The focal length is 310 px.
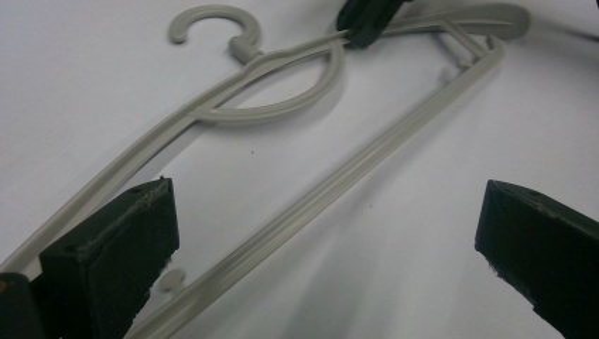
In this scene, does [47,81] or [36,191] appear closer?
[36,191]

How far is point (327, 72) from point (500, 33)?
0.589 ft

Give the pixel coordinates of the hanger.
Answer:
(283, 106)

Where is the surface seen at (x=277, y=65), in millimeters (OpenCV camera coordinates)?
(-15, -74, 218)

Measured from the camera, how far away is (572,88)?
240 millimetres

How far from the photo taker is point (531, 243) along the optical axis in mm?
72

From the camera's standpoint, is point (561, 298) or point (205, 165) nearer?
point (561, 298)

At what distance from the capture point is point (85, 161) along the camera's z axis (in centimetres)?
16.2

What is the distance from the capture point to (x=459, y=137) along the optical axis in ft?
0.654

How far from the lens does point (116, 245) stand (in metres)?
0.061

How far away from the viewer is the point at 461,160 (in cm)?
18.9

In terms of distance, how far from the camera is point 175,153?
17.1 cm

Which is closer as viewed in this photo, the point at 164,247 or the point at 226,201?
the point at 164,247

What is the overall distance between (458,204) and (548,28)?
0.238 meters

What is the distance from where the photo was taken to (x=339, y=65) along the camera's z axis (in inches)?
8.73

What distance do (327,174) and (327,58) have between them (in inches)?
4.10

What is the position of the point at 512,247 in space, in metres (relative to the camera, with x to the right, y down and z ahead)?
(0.054, 0.020, 0.076)
